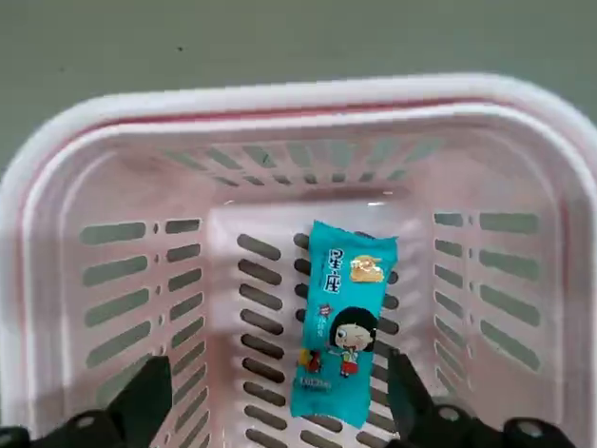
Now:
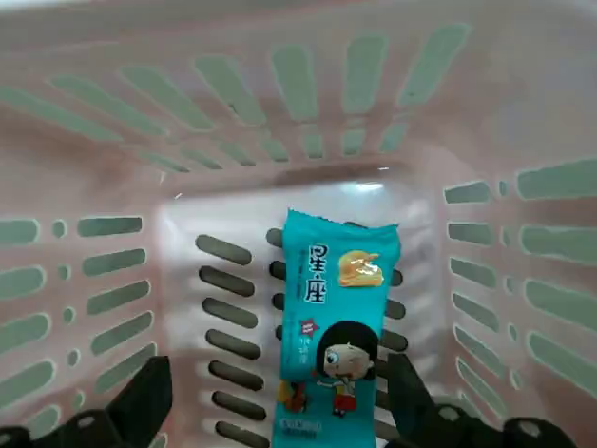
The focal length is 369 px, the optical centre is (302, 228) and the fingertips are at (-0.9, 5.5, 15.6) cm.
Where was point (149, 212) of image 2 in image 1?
[205, 215]
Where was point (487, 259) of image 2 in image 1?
[458, 267]
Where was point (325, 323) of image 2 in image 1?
[338, 308]
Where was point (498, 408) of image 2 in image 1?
[461, 375]
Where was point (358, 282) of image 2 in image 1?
[365, 278]
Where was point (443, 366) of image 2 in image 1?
[425, 347]
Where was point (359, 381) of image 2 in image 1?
[361, 352]
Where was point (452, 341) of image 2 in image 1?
[432, 327]
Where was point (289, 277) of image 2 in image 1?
[313, 272]
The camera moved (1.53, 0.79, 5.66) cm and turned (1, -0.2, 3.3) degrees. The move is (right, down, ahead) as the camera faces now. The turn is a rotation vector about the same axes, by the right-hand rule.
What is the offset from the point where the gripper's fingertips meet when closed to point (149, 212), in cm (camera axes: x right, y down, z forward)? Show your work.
Same point in image 1: (205, 215)
Lens distortion: small
Corrected for the turn = (205, 215) rotated by (-1, 0.2, -3.3) degrees = (206, 227)
Shift in x = 206 − 149 = 57 px
Pixels from centre = 206 − 302 = -96 px
Depth = (focal length × move right − pixels from centre × move ahead) ÷ shift = (369 × 1.53 − (-96) × 5.66) ÷ 57 = (564.57 − (-543.36)) ÷ 57 = 1107.93 ÷ 57 = 19.4 cm
Right of the camera = (x − centre x) × depth ÷ focal length = (149 − 302) × 19.4 ÷ 369 = -8.0 cm
Down from the camera = (y − centre y) × depth ÷ focal length = (212 − 228) × 19.4 ÷ 369 = -0.8 cm
From the fingertips = (right, down, depth) − fingertips = (-8.0, -0.8, 19.4) − (-0.9, 5.5, 15.6) = (-7.1, -6.3, 3.8) cm
Would the fingertips close on that exact spot? no
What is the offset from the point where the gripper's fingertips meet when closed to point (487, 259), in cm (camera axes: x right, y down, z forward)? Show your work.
Same point in image 1: (458, 267)
Lens distortion: small
Corrected for the turn = (458, 267) rotated by (-1, 0.2, -3.3) degrees = (462, 264)
Shift in x = 462 − 487 = -25 px
Pixels from centre = 462 − 302 = 160 px
Depth = (focal length × move right − pixels from centre × move ahead) ÷ shift = (369 × 1.53 − 160 × 5.66) ÷ (-25) = (564.57 − 905.6) ÷ (-25) = -341.03 ÷ (-25) = 13.6 cm
Right of the camera = (x − centre x) × depth ÷ focal length = (487 − 302) × 13.6 ÷ 369 = 6.8 cm
Down from the camera = (y − centre y) × depth ÷ focal length = (259 − 228) × 13.6 ÷ 369 = 1.1 cm
From the fingertips = (right, down, depth) − fingertips = (6.8, 1.1, 13.6) − (-0.9, 5.5, 15.6) = (7.7, -4.4, -2.0) cm
Would the fingertips close on that exact spot? no
